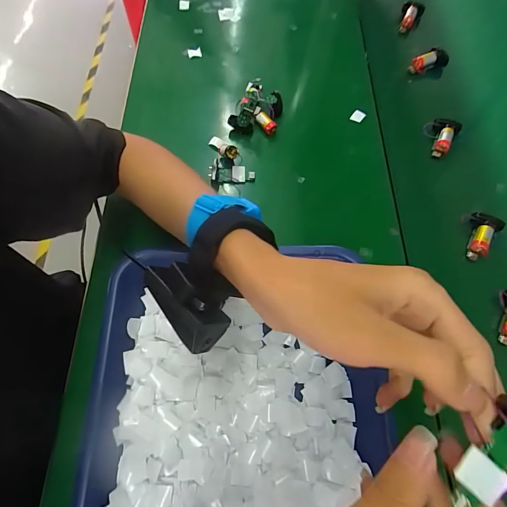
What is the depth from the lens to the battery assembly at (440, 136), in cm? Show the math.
Edges: (440, 118), (440, 158)
Real size parallel to the image plane ~ 5.0 cm
Size in pixels = 158 - 118 = 40 px
Focal length ~ 340 px
Depth = focal length * real size / size in pixels = 340 * 5.0 / 40 = 42.5 cm
